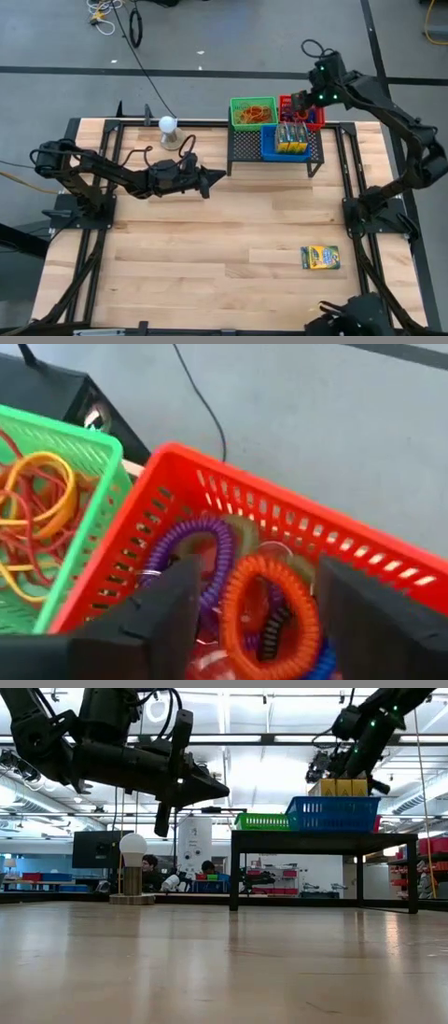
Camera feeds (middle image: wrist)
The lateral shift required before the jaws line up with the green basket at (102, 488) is 2.8 inches left.
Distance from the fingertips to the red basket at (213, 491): 3.0 inches.
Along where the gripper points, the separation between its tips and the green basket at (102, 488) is 2.3 inches.
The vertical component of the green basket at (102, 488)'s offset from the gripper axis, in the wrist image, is 0.4 inches up.
